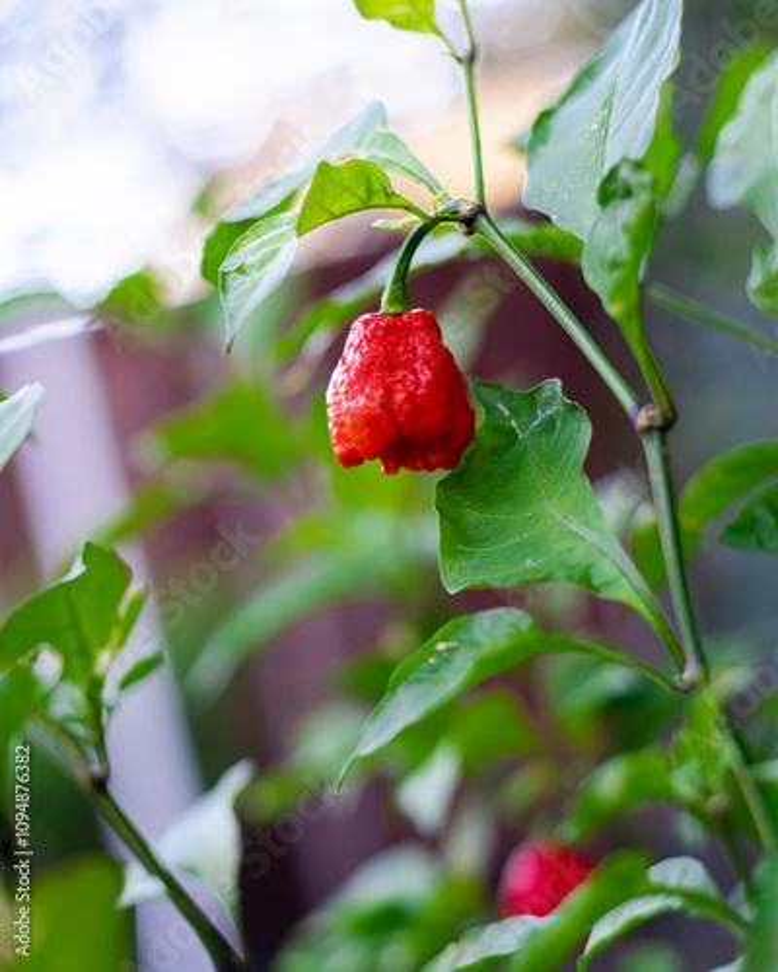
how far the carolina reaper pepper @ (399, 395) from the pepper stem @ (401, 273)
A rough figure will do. About 32mm, straight-line.
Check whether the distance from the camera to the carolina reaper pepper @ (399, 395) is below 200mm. no
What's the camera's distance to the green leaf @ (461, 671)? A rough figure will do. About 379mm from the camera.
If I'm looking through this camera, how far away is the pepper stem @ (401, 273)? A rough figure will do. It's roughly 392mm from the lens.
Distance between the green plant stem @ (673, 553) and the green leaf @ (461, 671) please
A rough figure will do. I get 59mm.
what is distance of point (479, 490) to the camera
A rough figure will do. Estimated at 392mm.
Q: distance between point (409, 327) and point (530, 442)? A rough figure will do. About 42mm.
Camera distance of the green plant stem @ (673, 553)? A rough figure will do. About 381mm.
